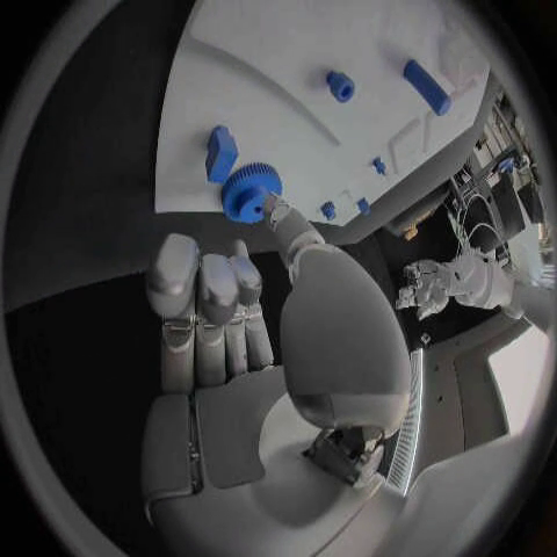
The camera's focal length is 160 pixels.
Identify whichever of the small blue block located at column 222, row 152 and the surface at column 289, row 144 lies farther from the camera.
The surface at column 289, row 144 is the farther one.

The surface at column 219, row 174 is how far from the small blue block located at column 222, row 152? Report lengths in mm.
Somewhere around 13mm.

Tell me how far into the scene the surface at column 298, row 103 sits, measured from the camera. Report lengths in mm.
84mm.

Which lies at the greater depth: the surface at column 305, row 204 or the surface at column 219, row 174?
I'd go with the surface at column 305, row 204.

depth from camera for the surface at column 204, row 185
Report lengths in mm.
It's roughly 118mm from the lens.

Can you tell if the surface at column 253, row 239 is closer to the camera than the surface at column 380, row 157? (yes/no)
No.

Say how far the surface at column 305, row 204 is from the surface at column 289, row 144. Report lengths in mm.
My estimate is 105mm.

